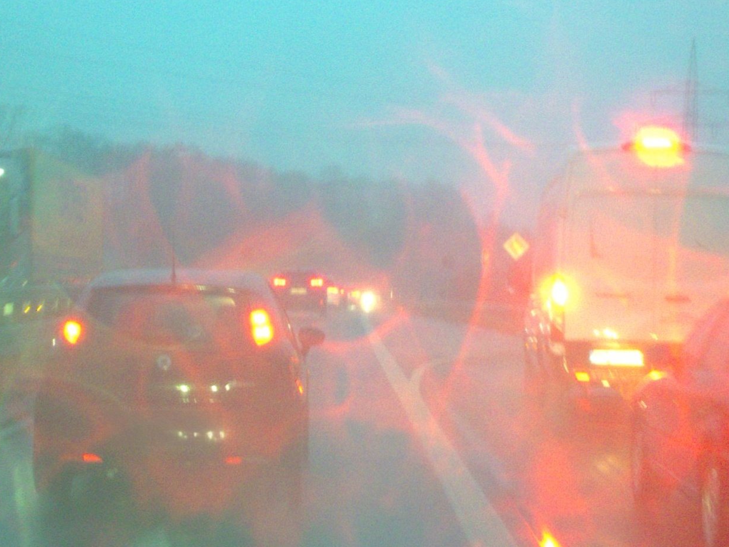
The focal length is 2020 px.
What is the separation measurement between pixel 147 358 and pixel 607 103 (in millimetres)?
8840

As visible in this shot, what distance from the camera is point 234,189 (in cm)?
1106

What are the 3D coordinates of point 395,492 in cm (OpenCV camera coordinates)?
(17, 120, 1112)

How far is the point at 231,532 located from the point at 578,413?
8.22 metres

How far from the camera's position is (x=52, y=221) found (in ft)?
36.0

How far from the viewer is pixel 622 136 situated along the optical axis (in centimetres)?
1909

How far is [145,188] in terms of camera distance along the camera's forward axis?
11058 mm

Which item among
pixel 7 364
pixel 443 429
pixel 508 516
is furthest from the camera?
pixel 443 429

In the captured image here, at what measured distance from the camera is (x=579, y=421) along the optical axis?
18.9m

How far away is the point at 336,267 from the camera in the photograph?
6077 centimetres

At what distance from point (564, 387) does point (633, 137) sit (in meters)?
2.42

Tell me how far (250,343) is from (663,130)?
8.72 metres

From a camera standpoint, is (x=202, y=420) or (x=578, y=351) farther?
(x=578, y=351)

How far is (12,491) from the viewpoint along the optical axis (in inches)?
437

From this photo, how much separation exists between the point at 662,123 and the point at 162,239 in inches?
355

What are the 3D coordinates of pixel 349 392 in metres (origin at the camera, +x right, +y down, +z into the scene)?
(-0.08, 0.65, 11.16)

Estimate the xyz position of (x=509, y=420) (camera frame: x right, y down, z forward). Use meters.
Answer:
(1.36, 1.37, 18.98)

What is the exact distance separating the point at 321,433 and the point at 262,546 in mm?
705

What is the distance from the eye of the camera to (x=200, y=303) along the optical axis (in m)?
11.2

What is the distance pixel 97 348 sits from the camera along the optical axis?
36.3 ft

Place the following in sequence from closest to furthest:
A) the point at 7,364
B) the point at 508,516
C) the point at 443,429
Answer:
the point at 7,364, the point at 508,516, the point at 443,429

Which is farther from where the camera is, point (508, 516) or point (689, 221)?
point (689, 221)

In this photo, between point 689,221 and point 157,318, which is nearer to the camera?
point 157,318
